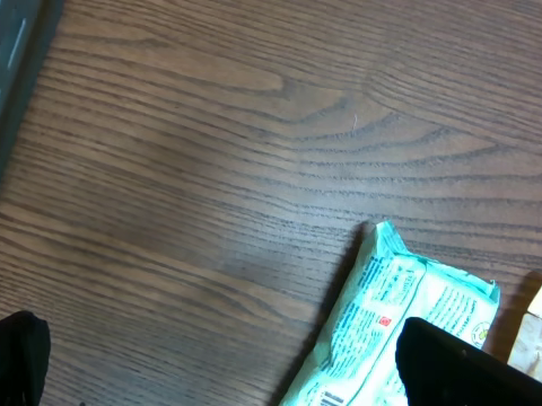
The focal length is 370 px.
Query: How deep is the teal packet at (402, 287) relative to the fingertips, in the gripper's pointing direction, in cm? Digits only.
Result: 7.4
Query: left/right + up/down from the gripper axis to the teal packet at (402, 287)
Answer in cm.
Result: right 9.2, down 4.5
